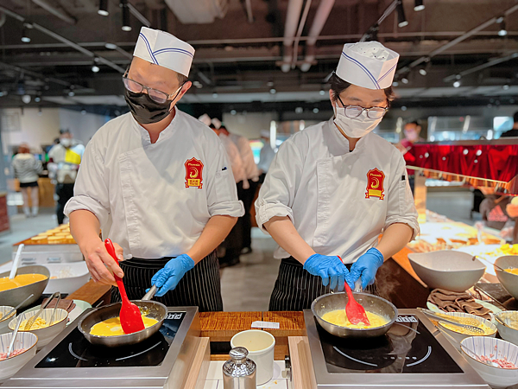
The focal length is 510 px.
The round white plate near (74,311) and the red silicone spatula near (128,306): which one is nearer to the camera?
The red silicone spatula.

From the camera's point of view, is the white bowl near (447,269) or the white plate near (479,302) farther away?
The white bowl.

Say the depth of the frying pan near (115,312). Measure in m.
~1.29 m.

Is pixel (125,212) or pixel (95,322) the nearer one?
Pixel (95,322).

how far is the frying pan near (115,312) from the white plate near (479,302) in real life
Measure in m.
~1.11 m.

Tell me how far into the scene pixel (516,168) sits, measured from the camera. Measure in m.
~1.47 m.

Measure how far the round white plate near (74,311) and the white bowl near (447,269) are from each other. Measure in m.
~1.29 m.

